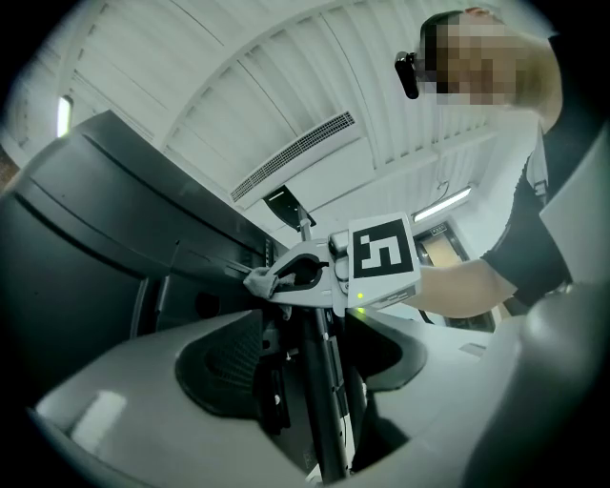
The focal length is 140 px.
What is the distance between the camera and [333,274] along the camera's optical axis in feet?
0.541

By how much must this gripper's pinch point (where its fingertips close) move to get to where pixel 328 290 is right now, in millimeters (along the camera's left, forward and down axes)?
(-20, 52, 3)

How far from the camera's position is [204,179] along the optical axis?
4.642ft

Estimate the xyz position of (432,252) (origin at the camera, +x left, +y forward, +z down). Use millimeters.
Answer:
(-2835, 2577, 230)

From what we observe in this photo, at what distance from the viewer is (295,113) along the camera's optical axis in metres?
1.043

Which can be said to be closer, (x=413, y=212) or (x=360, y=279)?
(x=360, y=279)

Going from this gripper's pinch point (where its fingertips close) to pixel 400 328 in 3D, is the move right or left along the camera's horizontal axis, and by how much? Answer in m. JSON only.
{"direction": "right", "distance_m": 0.034}

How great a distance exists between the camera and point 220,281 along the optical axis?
15.4 centimetres

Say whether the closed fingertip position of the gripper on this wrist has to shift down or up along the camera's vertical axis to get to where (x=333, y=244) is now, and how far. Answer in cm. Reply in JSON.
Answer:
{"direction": "up", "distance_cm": 5.0}

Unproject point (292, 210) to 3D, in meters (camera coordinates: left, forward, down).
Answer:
(0.050, 0.578, -0.130)

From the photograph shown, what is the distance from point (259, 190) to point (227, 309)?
1404 millimetres

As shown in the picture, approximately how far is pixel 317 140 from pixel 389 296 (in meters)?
1.287

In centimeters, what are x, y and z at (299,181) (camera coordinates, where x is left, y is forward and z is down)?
(4.7, 136.4, -59.8)

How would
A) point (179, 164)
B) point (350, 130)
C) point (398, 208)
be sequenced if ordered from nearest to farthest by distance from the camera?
point (350, 130)
point (179, 164)
point (398, 208)

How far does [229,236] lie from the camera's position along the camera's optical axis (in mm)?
304

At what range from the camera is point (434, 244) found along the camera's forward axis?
8.522ft

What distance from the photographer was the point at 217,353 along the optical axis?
0.155ft

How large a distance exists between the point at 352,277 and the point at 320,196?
5.042 feet

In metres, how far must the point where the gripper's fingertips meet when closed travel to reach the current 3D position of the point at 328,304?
0.052

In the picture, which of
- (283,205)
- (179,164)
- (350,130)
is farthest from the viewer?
(179,164)

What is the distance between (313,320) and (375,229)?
0.596ft

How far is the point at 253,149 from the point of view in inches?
49.46

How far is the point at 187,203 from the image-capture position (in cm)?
23.3

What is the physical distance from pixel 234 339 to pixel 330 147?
138.9 centimetres

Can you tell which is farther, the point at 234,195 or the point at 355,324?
the point at 234,195

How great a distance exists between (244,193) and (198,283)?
143.7 centimetres

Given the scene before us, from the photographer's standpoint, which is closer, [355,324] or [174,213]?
[355,324]
